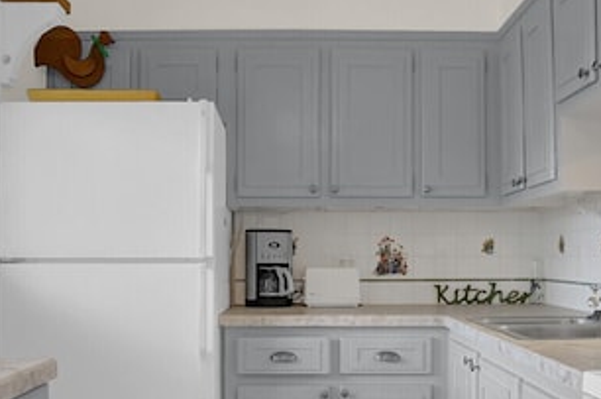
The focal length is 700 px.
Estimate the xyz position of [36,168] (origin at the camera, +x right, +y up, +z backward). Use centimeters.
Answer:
(-99, 11, -268)

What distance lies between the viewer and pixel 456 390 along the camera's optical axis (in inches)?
104

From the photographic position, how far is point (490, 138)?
329cm

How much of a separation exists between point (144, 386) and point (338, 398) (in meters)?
0.80

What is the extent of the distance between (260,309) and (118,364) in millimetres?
746

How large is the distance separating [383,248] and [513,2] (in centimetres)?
131

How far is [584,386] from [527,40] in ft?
6.22

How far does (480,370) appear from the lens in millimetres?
2314

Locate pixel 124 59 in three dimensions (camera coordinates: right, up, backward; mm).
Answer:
(-818, 643, -3351)

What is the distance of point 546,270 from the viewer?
336cm

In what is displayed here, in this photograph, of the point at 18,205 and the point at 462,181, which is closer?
the point at 18,205

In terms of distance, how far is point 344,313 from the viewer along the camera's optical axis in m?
2.94

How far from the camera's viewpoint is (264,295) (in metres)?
3.28

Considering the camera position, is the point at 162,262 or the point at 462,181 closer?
the point at 162,262

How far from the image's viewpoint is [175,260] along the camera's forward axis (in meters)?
2.63

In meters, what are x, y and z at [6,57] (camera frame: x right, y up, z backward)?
(-1.11, 0.53, -2.73)

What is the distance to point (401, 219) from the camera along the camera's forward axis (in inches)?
138

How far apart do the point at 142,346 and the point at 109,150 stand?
752 millimetres

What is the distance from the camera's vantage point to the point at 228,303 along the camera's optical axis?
3.36m

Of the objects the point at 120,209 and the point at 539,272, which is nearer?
the point at 120,209

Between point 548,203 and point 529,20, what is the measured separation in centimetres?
79
